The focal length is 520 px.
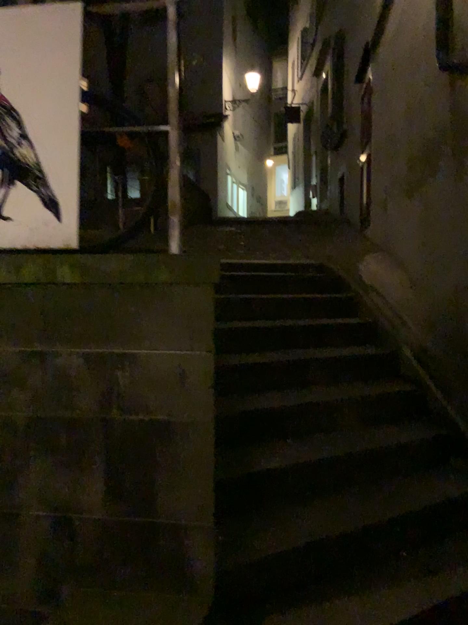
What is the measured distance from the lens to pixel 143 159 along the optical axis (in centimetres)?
207

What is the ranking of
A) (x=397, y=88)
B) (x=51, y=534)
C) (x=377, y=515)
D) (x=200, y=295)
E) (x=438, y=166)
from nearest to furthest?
(x=200, y=295)
(x=51, y=534)
(x=377, y=515)
(x=438, y=166)
(x=397, y=88)

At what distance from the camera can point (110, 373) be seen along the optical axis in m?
1.81

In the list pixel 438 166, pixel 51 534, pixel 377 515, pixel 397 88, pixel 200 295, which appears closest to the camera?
pixel 200 295

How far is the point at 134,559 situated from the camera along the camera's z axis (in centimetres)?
183

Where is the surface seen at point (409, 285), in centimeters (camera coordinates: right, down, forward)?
(137, -15, 402)

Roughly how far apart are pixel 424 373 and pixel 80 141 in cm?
262

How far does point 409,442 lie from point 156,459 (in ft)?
5.44

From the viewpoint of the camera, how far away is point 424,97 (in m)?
3.65

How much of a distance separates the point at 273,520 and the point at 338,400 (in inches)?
42.5

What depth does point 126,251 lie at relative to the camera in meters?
1.79

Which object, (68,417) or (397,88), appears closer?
(68,417)

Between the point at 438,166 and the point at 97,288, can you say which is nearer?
the point at 97,288

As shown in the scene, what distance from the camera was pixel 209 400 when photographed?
1.78 meters

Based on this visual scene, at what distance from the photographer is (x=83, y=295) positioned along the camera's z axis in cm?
181

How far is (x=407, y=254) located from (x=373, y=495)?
2174mm

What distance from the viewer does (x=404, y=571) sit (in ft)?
7.07

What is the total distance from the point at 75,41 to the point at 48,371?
1.20m

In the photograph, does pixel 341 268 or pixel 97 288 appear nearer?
pixel 97 288

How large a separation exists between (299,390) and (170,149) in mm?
1752

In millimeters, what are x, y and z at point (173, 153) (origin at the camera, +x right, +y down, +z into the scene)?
(-218, -552, 1887)

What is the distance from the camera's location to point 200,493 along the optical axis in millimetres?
1780

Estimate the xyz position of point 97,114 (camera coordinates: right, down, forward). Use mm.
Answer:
(-521, -732, 1992)
